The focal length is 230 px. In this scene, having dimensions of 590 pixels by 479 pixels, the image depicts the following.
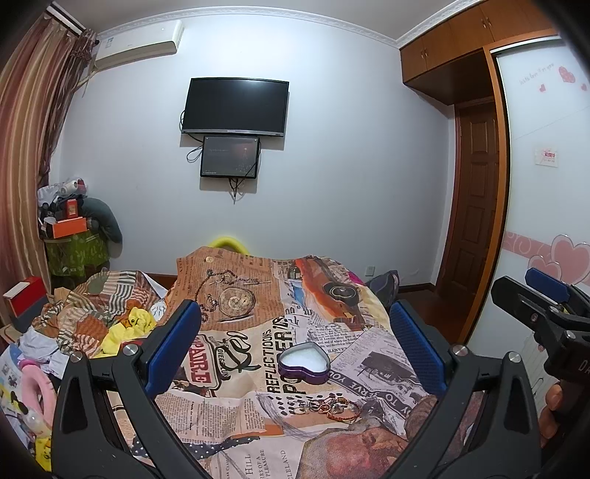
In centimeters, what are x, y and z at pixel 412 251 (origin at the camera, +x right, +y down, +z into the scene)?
(113.4, 13.7, 200.2)

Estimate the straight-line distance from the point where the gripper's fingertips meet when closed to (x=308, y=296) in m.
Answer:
0.74

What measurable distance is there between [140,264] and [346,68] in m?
2.33

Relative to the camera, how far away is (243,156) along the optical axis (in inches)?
56.34

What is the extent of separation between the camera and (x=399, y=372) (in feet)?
1.21

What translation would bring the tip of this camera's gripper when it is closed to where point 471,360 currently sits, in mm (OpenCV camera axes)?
(65, 11, -75)

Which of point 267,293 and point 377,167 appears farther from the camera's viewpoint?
point 377,167

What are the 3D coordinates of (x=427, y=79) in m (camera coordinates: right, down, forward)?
(1.136, -1.363, 1.343)

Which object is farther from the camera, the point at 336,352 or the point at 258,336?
the point at 258,336

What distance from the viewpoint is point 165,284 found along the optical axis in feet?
3.15

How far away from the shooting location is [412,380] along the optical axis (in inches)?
13.29

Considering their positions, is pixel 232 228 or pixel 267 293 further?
pixel 232 228

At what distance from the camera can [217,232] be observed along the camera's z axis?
1587mm

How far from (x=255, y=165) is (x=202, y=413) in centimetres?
143.7

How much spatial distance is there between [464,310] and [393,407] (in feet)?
6.53

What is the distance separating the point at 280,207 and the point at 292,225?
0.16 meters

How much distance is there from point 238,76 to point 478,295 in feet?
7.11

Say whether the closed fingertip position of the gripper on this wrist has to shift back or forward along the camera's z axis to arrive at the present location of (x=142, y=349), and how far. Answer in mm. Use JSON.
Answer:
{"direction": "back", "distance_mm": 65}

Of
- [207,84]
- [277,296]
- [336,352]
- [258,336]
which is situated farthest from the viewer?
[207,84]

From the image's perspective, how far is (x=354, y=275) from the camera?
1.04 m

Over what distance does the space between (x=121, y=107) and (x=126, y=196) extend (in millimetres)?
753

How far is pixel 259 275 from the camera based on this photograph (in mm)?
862

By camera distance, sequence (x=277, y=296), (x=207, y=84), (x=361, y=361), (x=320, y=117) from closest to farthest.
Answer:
1. (x=361, y=361)
2. (x=277, y=296)
3. (x=207, y=84)
4. (x=320, y=117)

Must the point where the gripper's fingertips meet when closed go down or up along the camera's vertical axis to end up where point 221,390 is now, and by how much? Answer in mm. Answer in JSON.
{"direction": "down", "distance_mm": 243}

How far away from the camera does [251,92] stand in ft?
4.39

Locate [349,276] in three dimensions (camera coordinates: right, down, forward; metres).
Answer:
(0.242, 0.179, 0.997)

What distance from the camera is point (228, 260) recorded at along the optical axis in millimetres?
900
